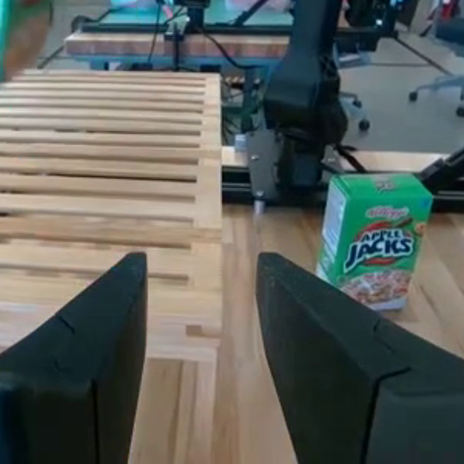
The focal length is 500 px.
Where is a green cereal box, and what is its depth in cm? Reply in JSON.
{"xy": [378, 210], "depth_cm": 41.2}
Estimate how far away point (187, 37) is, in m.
1.60
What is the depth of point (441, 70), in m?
4.07
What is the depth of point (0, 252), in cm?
25.6
